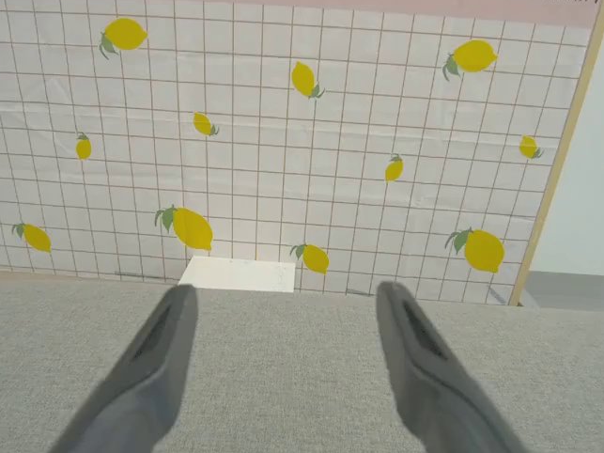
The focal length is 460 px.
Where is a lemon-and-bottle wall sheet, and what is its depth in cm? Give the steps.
Location: (93, 145)
Opposite edges: (214, 254), (231, 4)
Size in the image = √((231 − 214)² + (254 − 4)²) = 251 px
Real size ≈ 45.9 cm
Distance from the camera = focal length × real size ÷ size in the image = 460 × 45.9 ÷ 251 = 84.1 cm
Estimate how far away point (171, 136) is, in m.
0.854
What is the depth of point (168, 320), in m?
0.098
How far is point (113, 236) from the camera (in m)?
0.966
